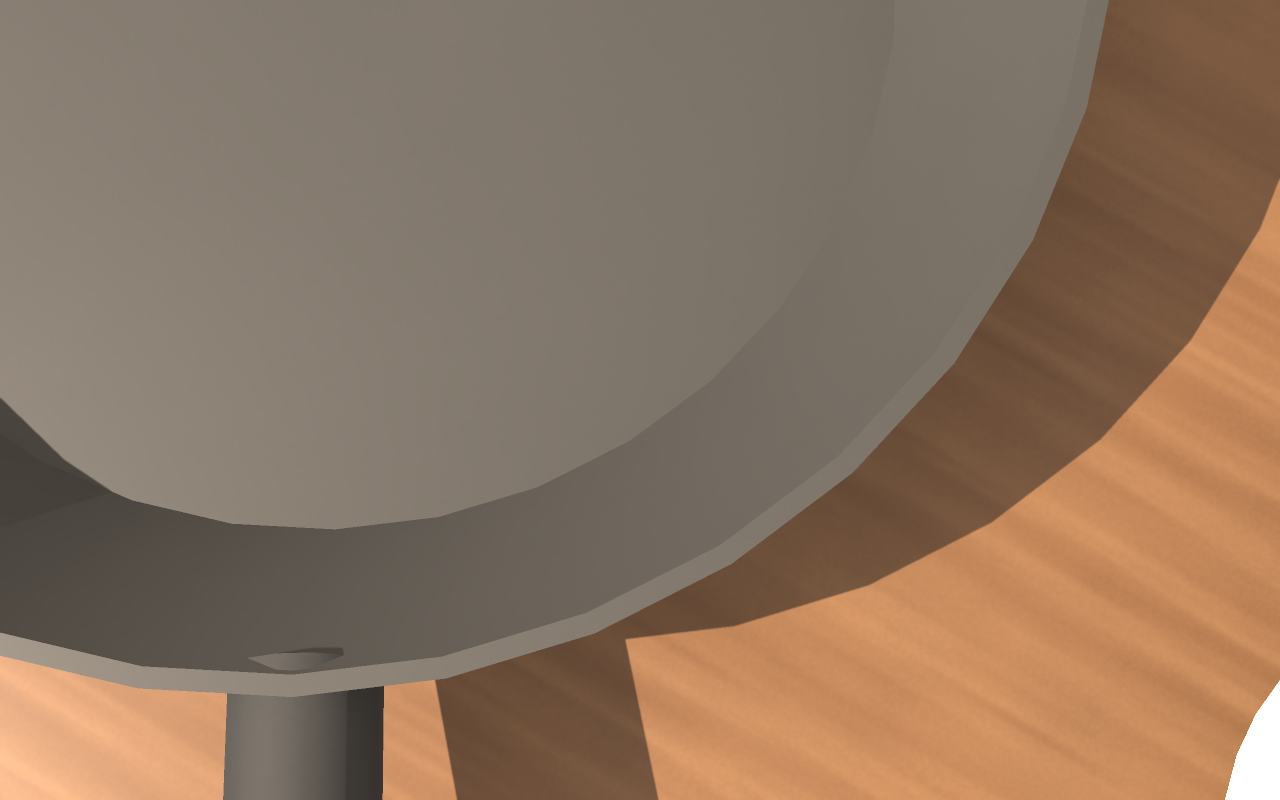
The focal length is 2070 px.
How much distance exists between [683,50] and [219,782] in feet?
0.45

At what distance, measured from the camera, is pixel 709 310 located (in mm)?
331

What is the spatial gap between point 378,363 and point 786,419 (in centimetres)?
6.9

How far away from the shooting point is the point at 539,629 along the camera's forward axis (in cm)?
28.2

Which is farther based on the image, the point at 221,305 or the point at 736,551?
the point at 221,305

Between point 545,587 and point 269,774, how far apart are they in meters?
0.05

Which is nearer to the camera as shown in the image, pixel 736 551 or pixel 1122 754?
pixel 736 551

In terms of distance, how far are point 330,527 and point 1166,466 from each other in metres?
0.13

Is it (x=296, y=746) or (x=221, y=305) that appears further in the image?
(x=221, y=305)

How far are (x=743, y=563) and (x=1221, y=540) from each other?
0.249ft

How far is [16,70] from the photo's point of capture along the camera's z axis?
1.107 feet

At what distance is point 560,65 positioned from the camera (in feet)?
1.11

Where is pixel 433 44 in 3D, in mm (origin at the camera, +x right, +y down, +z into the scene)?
(-34, -58, 338)

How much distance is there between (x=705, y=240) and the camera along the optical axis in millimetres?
333

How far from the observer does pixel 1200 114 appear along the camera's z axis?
340mm

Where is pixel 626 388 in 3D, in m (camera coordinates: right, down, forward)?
(-0.002, -0.002, 0.329)

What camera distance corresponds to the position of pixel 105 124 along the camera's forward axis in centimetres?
33.6

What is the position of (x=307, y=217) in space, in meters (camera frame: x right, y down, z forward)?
(-0.053, -0.029, 0.333)

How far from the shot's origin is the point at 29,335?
33.0 cm

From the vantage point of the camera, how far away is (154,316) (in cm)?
33.1

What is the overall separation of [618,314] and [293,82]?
0.07 m
